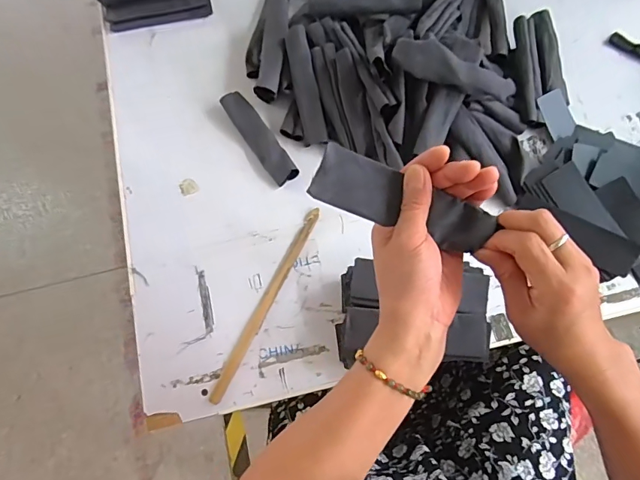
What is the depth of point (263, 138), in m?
0.571
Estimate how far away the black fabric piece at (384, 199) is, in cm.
32.9
